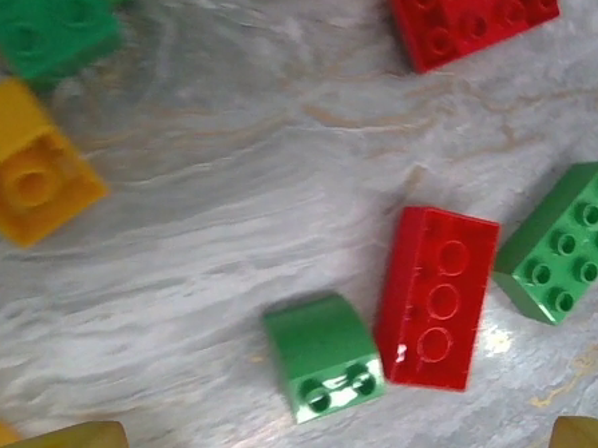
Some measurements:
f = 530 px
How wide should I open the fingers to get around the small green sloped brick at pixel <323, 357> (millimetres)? Probably around 33 millimetres.
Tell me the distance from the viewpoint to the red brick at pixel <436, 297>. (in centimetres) 19.3 centimetres, roughly.
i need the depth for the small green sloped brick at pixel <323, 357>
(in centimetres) About 17.2 centimetres.
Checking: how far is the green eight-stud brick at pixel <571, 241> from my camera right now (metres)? About 0.205 metres from the camera.
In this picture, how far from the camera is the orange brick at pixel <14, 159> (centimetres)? 14.4 centimetres or so.
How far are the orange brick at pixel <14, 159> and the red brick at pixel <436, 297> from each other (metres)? Looks like 0.142 metres.
